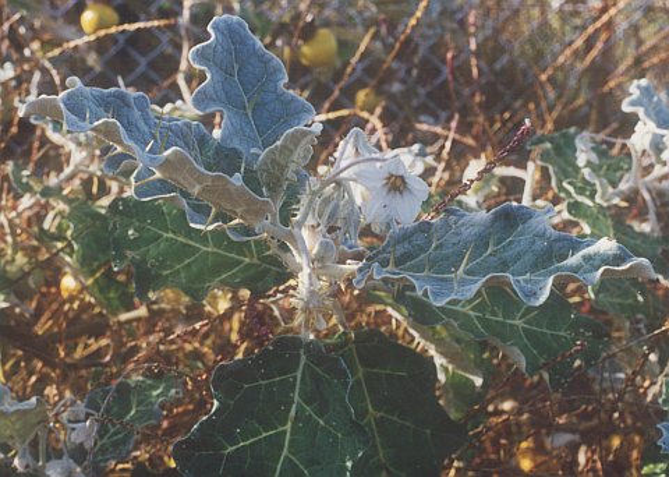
The real-world length of the green lobed leaf at pixel (494, 254) comes to approximately 0.139m.
In reality, the white flower at pixel (390, 193) is 0.038m wide.
In this image, the depth of the green lobed leaf at pixel (494, 254) is roughly 0.674m.
The flower cluster at pixel (382, 180) has a width of 0.053m.
The z-distance from the camera to the flower cluster at pixel (382, 180) is 0.675m.
